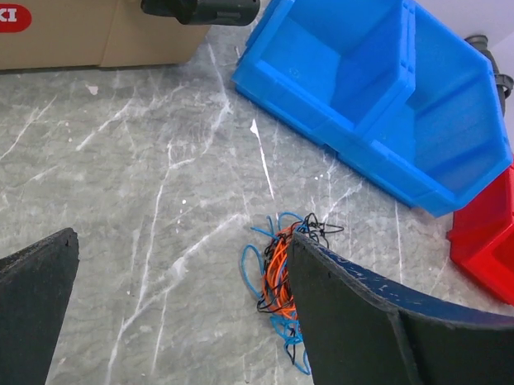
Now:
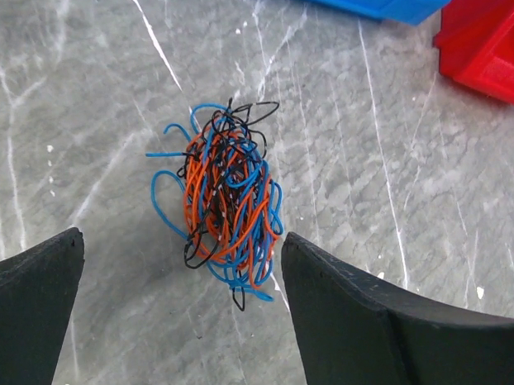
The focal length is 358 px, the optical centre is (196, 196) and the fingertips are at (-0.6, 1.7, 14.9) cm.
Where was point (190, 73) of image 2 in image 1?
[281, 191]
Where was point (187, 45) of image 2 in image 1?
[283, 174]
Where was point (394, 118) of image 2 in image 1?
[414, 277]
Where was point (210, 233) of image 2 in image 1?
[280, 297]
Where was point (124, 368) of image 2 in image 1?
[187, 381]
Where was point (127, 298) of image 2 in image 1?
[204, 326]
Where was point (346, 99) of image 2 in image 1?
[381, 250]
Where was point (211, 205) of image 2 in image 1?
[285, 282]
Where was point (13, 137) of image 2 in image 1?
[164, 186]
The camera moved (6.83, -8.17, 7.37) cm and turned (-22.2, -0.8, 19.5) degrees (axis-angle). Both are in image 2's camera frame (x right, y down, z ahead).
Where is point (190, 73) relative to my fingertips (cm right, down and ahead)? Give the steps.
Same point in image 1: (281, 191)
Lens distortion: small
With the camera's turn undone = (281, 191) rotated by (22.2, 0.8, -19.5) degrees = (263, 13)
Shift in x = 263 - 190 = 73 px
Pixels from centre = 263 - 196 = 67 px
Depth = (focal length × move right - pixels from centre × move ahead) / shift = (358 × 6.83 - 67 × 7.37) / 73 = (2445.14 - 493.79) / 73 = 1951.35 / 73 = 26.7 cm
Right of the camera = (x - centre x) × depth / focal length = (190 - 196) × 26.7 / 358 = -0.4 cm
Down from the camera = (y - centre y) × depth / focal length = (73 - 196) × 26.7 / 358 = -9.2 cm
Offset = (right, down, depth) - fingertips = (-0.4, -9.2, 26.7) - (-0.6, 1.7, 14.9) = (0.2, -10.9, 11.8) cm
Between the fingers? no
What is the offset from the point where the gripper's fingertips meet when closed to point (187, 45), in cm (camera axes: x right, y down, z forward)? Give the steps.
Same point in image 1: (283, 174)
Lens distortion: small
With the camera's turn undone = (283, 174) rotated by (22.2, 0.8, -19.5) degrees = (260, -8)
Shift in x = 260 - 187 = 73 px
Pixels from centre = 260 - 196 = 64 px
Depth = (focal length × move right - pixels from centre × move ahead) / shift = (358 × 6.83 - 64 × 7.37) / 73 = (2445.14 - 471.68) / 73 = 1973.46 / 73 = 27.0 cm
Right of the camera = (x - centre x) × depth / focal length = (187 - 196) × 27.0 / 358 = -0.7 cm
Down from the camera = (y - centre y) × depth / focal length = (45 - 196) × 27.0 / 358 = -11.4 cm
Offset = (right, down, depth) - fingertips = (-0.7, -11.4, 27.0) - (-0.6, 1.7, 14.9) = (-0.1, -13.1, 12.1) cm
Between the fingers? no
